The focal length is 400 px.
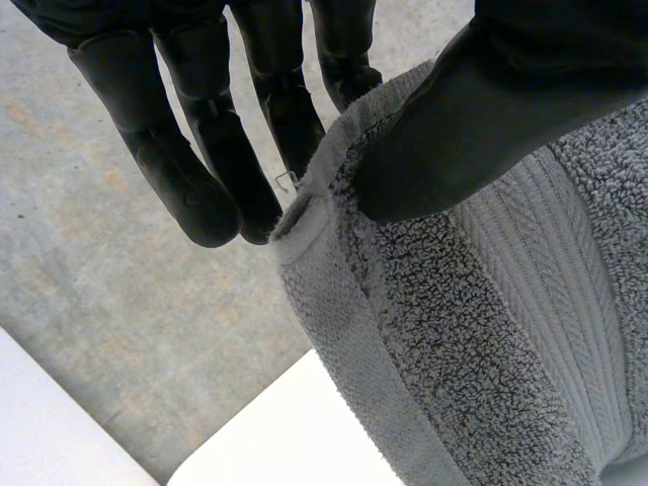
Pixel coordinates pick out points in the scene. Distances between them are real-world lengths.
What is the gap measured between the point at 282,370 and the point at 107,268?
34.2 cm

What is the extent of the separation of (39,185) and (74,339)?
0.244m

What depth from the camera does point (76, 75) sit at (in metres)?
0.615

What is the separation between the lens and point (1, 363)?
53.2 cm

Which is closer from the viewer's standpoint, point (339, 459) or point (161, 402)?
point (339, 459)

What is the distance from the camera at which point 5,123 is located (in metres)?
0.588

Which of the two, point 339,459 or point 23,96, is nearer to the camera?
point 339,459

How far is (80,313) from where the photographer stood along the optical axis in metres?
0.624

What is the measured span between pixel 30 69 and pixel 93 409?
0.536 meters

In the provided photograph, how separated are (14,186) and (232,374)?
449 mm

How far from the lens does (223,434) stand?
26.33 inches

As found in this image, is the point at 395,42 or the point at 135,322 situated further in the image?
the point at 395,42

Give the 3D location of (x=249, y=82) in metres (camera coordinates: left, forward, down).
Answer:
(0.130, 0.685, -0.284)

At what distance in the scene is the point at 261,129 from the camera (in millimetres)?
695

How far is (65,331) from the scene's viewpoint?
0.618m

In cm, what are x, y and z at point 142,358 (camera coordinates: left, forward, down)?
(30.2, 65.2, 18.6)

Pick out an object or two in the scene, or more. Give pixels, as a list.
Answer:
- towel [476, 334]

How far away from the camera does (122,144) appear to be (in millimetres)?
635
